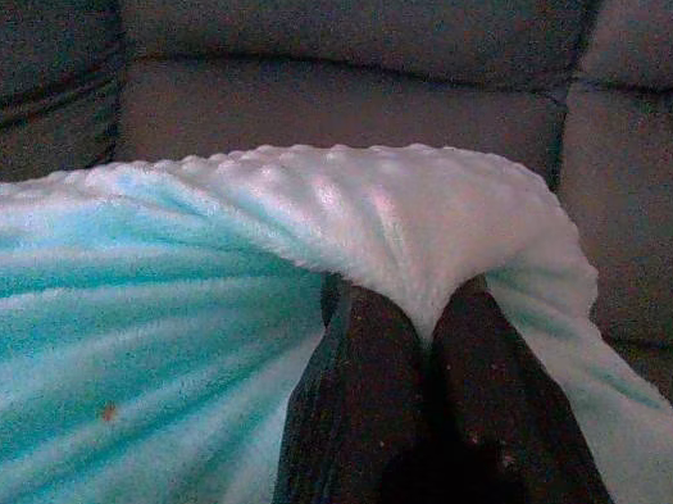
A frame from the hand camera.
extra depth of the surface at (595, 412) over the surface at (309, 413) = 3 cm
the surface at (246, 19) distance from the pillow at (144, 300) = 51 cm
